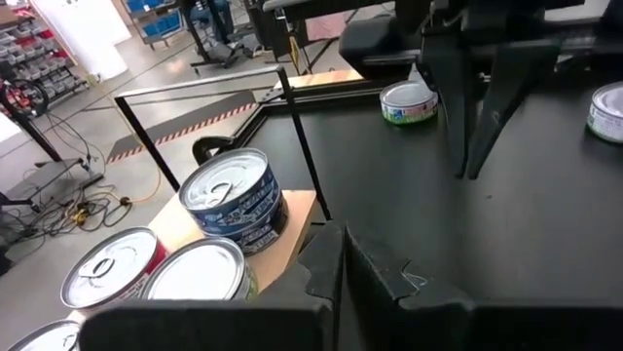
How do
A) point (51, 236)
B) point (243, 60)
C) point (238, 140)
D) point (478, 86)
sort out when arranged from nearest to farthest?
1. point (478, 86)
2. point (238, 140)
3. point (51, 236)
4. point (243, 60)

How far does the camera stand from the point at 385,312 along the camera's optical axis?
63 mm

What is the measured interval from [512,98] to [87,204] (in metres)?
2.740

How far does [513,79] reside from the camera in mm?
176

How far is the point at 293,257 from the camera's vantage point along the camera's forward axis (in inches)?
11.12

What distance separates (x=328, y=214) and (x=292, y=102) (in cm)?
13.6

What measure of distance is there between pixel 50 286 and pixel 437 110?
2.107m

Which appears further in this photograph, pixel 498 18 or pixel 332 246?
pixel 498 18

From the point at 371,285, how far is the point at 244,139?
20.38 inches

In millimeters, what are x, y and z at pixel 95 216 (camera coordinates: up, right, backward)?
(-259, -1467, -2098)

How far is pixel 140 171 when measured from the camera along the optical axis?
8.068 feet

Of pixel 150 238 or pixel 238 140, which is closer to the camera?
pixel 150 238

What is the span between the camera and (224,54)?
3956 millimetres

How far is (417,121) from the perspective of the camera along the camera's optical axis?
1.511ft

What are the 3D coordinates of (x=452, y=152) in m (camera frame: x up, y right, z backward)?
(0.016, 0.087, -0.199)

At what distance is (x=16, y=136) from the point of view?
3.206m

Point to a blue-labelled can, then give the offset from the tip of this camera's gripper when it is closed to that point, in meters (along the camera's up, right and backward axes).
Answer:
[235, 196], offset (0.005, -0.074, -0.145)

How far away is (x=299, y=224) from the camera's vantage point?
0.995ft
